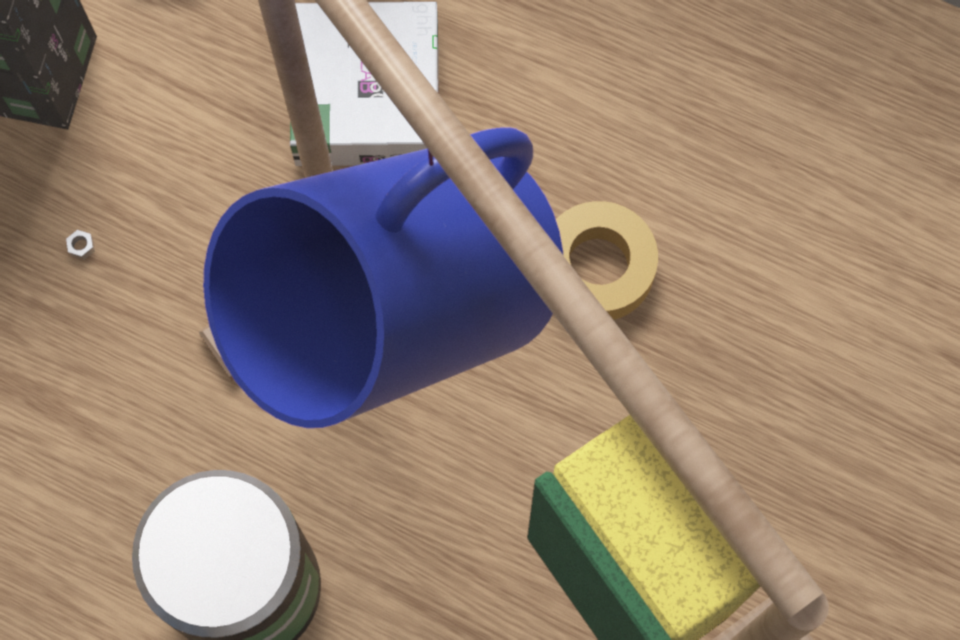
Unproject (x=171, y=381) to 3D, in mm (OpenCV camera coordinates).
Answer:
(-160, 32, 884)

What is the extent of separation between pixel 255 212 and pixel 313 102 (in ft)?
0.36

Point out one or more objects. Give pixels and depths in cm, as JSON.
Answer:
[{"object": "mug", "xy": [413, 265], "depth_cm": 56.1}, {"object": "can", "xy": [226, 560], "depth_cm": 74.6}]

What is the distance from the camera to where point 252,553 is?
2.451ft

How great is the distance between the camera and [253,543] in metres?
0.75

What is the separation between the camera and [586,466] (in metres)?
0.49

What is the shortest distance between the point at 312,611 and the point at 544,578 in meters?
0.12

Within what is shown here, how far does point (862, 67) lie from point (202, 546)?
1.475 feet

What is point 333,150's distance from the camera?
899 mm

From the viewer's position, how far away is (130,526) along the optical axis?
0.86 meters

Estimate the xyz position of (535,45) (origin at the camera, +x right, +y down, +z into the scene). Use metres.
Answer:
(0.031, -0.151, 0.941)

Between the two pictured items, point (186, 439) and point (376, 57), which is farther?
point (186, 439)

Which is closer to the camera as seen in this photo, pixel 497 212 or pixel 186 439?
pixel 497 212

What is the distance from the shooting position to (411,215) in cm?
57.1

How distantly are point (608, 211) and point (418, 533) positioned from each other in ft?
0.64

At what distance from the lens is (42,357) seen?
0.89 meters

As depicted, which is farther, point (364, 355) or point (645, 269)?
point (645, 269)

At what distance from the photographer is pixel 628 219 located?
2.920ft
